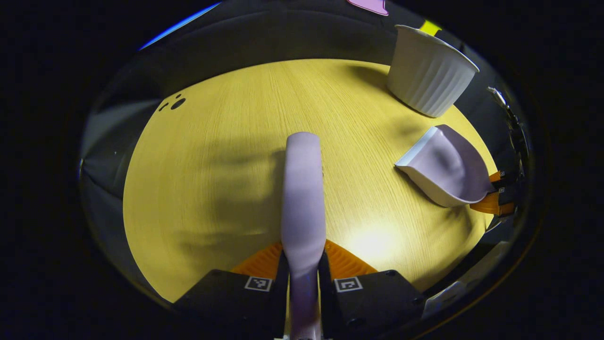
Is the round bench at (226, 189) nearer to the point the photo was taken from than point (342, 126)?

yes

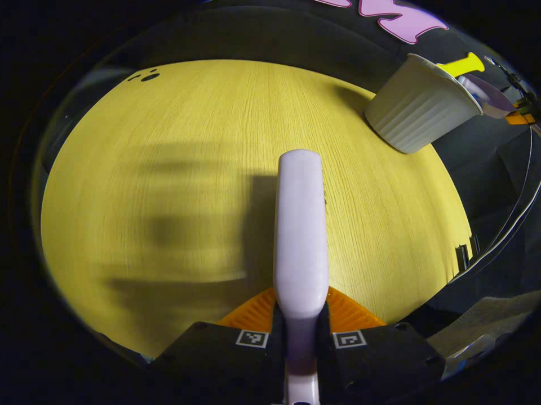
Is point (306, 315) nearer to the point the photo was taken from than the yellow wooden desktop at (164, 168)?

yes

